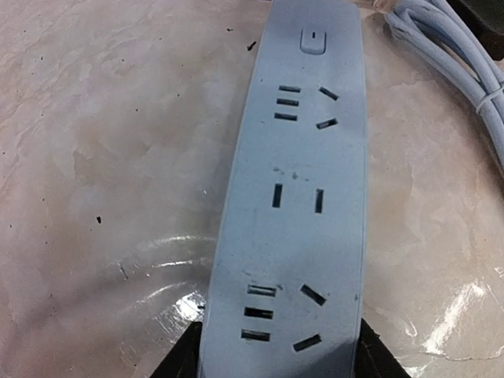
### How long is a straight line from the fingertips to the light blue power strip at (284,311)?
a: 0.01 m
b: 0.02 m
b

